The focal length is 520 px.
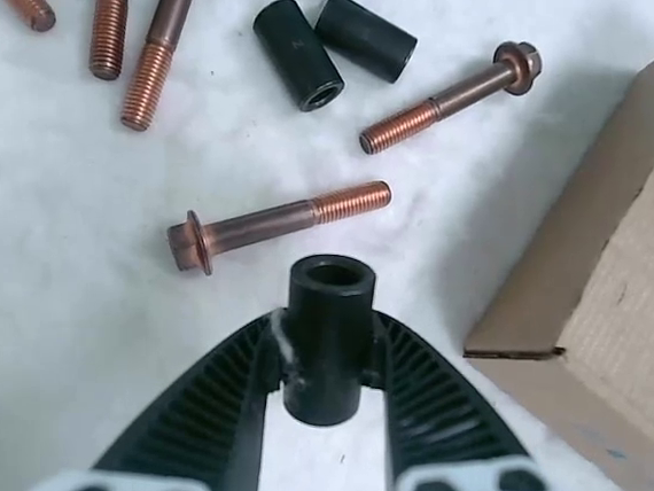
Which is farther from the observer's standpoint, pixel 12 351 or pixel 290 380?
pixel 12 351

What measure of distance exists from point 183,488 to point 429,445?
0.039m

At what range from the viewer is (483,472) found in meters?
0.078

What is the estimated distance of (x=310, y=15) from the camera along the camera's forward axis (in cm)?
19.6

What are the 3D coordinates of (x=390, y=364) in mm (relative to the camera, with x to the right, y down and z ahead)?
(13, 25, 108)

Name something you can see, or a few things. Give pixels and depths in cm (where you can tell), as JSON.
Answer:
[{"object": "short black cylindrical sleeve", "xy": [332, 280]}, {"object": "loose bolts", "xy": [277, 221], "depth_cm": 16.8}]

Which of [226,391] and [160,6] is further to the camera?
[160,6]

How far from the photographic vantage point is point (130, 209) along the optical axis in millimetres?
170

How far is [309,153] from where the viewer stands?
186 millimetres

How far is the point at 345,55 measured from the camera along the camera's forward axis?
0.187 metres

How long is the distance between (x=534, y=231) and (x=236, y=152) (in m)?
0.116

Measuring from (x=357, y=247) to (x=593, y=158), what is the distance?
10.2 centimetres

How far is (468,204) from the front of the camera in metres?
0.195

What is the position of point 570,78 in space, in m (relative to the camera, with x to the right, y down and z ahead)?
(0.103, -0.071, 0.218)

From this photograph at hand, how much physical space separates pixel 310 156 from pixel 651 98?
0.131m

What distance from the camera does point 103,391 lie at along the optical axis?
0.158 metres

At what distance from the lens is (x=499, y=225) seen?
7.70 inches

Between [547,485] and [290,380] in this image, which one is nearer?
[547,485]
